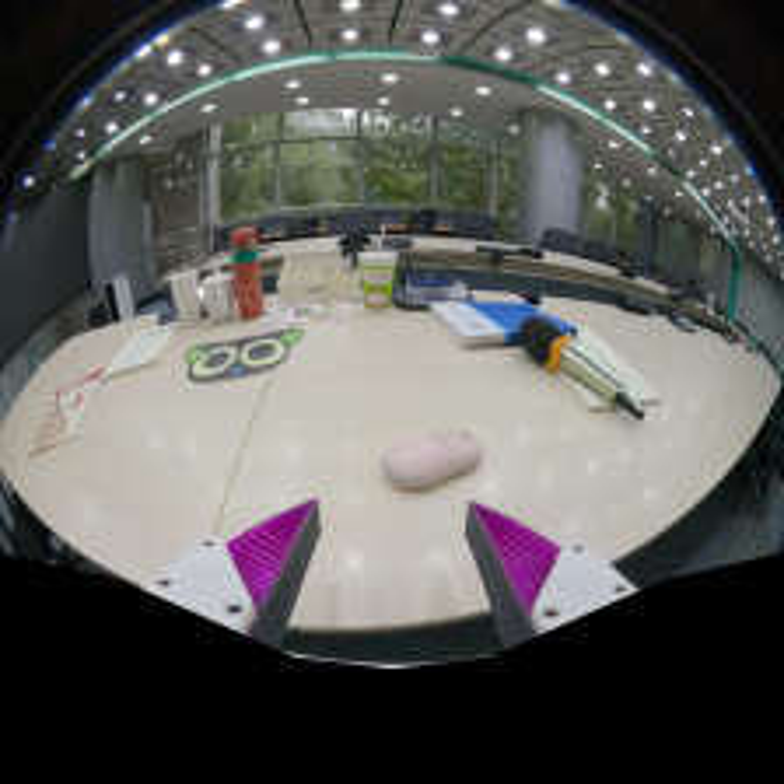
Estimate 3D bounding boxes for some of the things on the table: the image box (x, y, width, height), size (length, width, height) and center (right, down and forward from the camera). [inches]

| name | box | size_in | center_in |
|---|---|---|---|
| pink computer mouse | [385, 427, 98, 59] | [3.8, 1.7, 1.1] | [1.7, 2.7, 11.6] |

